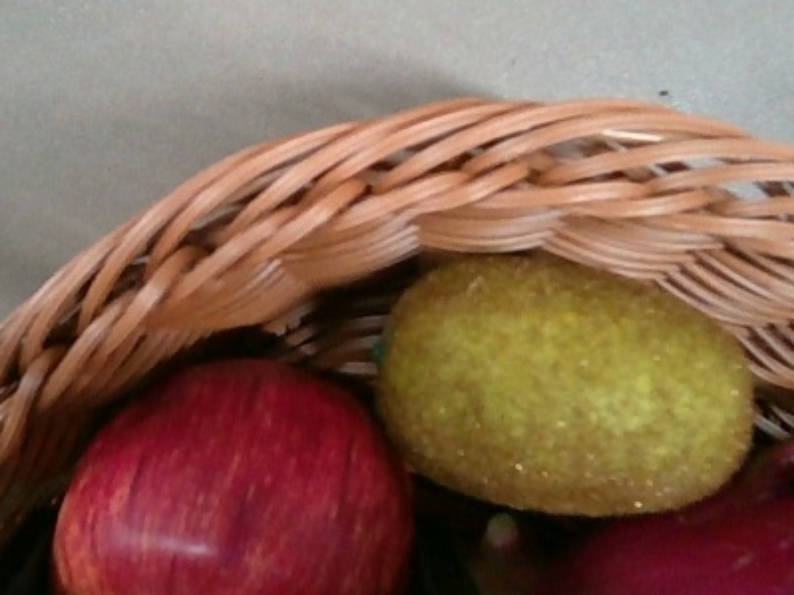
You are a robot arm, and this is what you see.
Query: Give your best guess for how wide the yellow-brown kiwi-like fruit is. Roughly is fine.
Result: around 4 cm
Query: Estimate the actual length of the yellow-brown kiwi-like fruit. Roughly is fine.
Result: around 7 cm
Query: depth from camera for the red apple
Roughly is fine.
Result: around 12 cm
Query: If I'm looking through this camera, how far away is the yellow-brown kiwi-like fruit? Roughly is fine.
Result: around 13 cm
